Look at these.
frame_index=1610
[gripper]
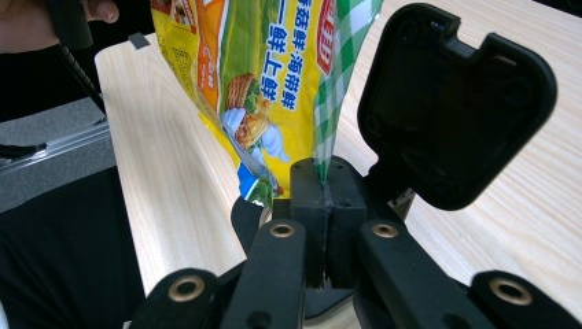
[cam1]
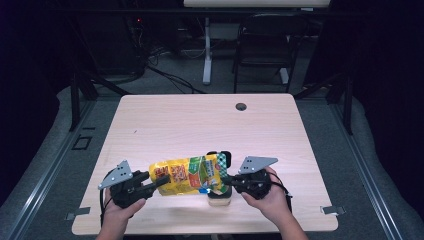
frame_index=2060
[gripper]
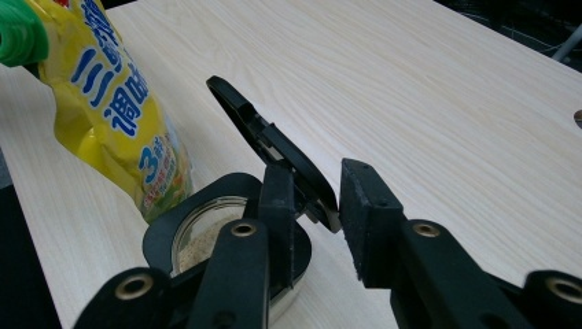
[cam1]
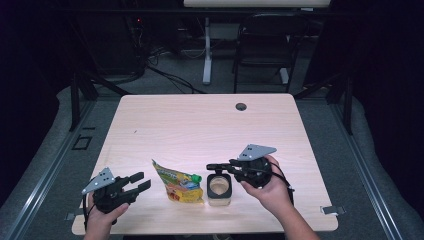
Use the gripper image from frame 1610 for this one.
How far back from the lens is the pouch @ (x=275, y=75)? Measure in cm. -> ~13.2 centimetres.
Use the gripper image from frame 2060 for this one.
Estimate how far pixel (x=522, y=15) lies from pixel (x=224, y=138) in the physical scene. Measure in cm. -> ~205.4 centimetres.
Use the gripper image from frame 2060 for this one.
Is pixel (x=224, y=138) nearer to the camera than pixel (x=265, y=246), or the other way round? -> Pixel (x=265, y=246).
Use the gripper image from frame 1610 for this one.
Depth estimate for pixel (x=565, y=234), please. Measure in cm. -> ~22.0 centimetres.
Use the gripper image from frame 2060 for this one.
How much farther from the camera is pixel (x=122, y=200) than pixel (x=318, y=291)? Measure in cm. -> ~3.8 centimetres.
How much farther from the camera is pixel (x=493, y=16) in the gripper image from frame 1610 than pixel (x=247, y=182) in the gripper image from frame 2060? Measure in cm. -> 24.2 centimetres.
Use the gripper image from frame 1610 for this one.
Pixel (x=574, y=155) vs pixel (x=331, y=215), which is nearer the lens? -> Pixel (x=331, y=215).
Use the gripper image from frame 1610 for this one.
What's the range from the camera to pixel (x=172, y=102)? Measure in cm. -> ~34.9 centimetres.
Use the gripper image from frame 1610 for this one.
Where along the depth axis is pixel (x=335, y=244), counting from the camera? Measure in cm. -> ~8.0 centimetres.
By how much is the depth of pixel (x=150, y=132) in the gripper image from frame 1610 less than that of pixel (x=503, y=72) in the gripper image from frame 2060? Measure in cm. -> 6.1 centimetres.
